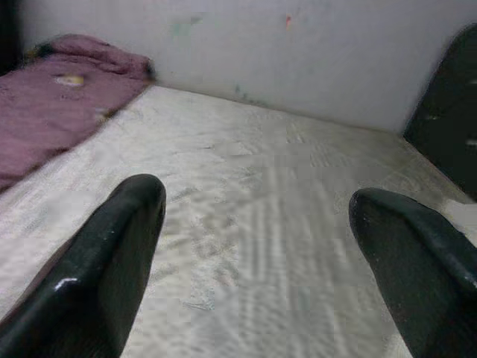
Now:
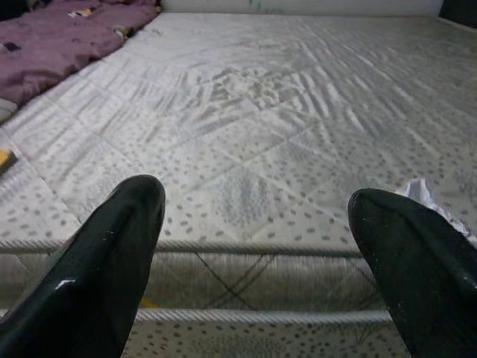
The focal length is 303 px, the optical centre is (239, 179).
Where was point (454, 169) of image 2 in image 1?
out of view
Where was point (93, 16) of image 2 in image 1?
[82, 87]
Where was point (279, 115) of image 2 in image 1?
[216, 270]
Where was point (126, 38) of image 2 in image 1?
[106, 119]
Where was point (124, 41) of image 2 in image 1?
[103, 123]
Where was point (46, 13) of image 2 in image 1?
[38, 73]
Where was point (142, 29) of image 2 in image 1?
[125, 107]
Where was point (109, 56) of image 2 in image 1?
[82, 145]
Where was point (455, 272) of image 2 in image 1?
on the gripper
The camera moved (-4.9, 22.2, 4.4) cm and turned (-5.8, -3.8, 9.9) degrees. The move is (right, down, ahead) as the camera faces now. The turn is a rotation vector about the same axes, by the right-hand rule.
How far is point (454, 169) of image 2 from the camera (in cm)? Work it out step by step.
Same point in image 1: out of view, so can't triangulate
Depth ≈ 40.4 cm
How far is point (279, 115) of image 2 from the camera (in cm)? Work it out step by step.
Same point in image 1: (216, 270)
Lens distortion: small
Corrected for the turn = (216, 270) rotated by (5.8, 3.8, -9.9) degrees = (249, 238)
Shift in y = 238 - 115 = 123 px
Pixels from centre = 238 - 179 = 59 px
Depth = (focal length · move down - pixels from centre · move ahead) / shift = (303 · 22.2 - 59 · 4.4) / 123 = (6726.6 - 259.6) / 123 = 6467 / 123 = 52.6 cm
